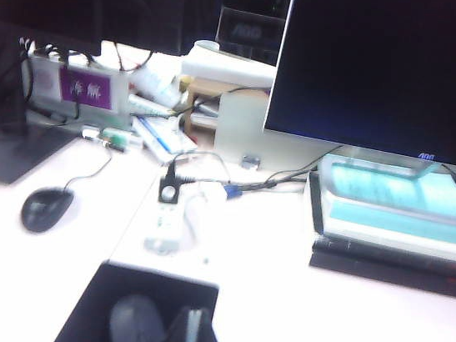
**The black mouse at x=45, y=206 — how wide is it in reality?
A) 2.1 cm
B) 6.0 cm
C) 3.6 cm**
B)

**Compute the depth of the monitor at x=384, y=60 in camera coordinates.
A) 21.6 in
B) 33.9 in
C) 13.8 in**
A)

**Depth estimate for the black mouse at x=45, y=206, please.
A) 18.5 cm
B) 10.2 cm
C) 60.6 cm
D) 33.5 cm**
C)

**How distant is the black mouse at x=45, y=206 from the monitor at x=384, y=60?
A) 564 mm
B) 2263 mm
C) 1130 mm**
A)

